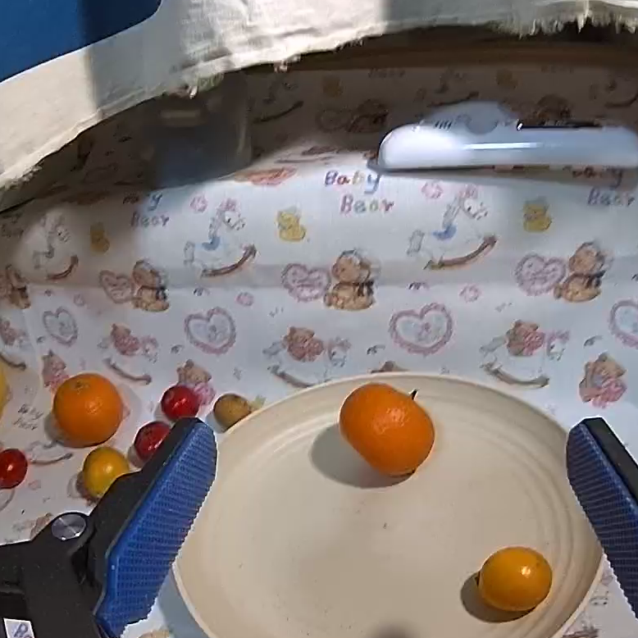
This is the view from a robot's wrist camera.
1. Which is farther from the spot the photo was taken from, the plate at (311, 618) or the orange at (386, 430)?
The orange
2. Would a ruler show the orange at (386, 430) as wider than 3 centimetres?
Yep
